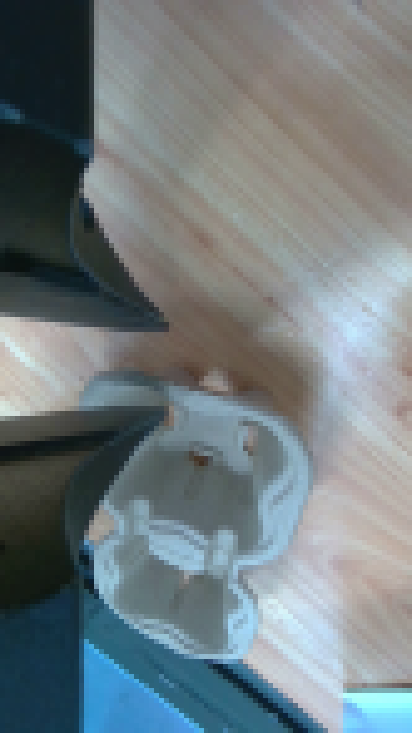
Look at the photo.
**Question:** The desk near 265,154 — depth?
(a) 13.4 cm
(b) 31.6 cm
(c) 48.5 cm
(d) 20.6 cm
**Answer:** (a) 13.4 cm

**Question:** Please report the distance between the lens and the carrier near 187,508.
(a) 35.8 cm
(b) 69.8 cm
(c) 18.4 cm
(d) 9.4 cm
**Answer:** (c) 18.4 cm

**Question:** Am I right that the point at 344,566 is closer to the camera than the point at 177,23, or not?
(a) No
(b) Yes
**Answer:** (a) No

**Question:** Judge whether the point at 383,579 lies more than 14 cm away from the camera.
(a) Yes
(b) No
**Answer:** (a) Yes

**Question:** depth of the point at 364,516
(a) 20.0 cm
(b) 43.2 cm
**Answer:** (a) 20.0 cm

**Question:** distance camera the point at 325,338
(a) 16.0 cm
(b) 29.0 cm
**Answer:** (a) 16.0 cm

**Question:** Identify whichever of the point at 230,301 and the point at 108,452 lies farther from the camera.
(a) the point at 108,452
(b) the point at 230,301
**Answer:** (b) the point at 230,301

